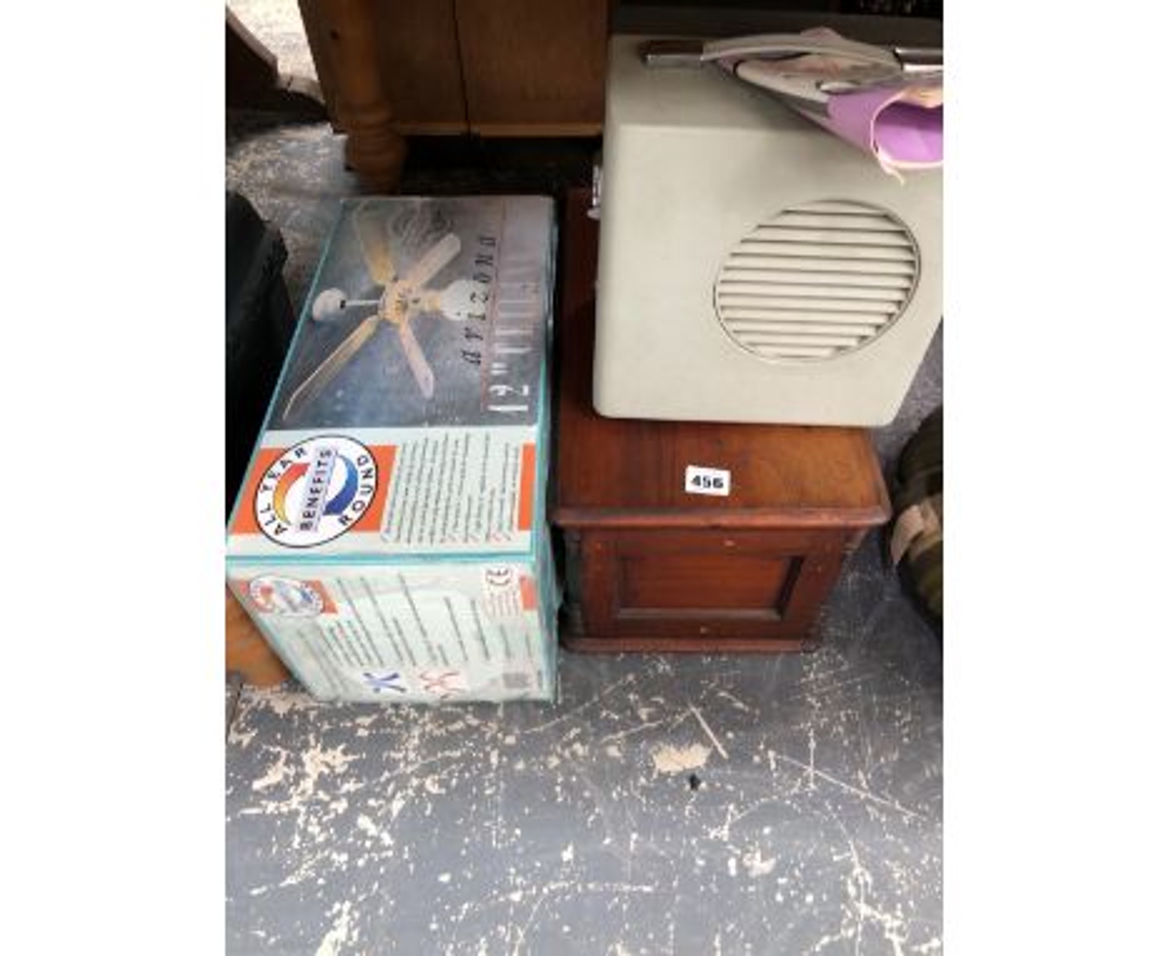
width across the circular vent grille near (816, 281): 0.155 metres
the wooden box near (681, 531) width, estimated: 0.267 metres
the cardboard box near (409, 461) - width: 0.241 metres
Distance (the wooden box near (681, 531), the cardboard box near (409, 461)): 0.234 metres
